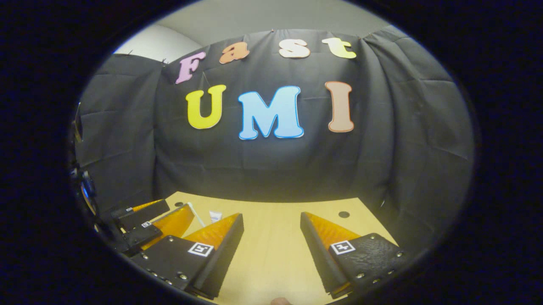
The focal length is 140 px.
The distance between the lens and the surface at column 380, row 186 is 62.8cm.
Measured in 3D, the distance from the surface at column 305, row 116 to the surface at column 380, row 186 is 63.9cm.
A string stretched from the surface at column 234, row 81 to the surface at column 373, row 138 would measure 84.9cm.
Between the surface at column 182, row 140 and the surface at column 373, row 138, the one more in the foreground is the surface at column 373, row 138.
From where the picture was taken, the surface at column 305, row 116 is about 62.9cm away.
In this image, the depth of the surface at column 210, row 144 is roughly 77.7cm.
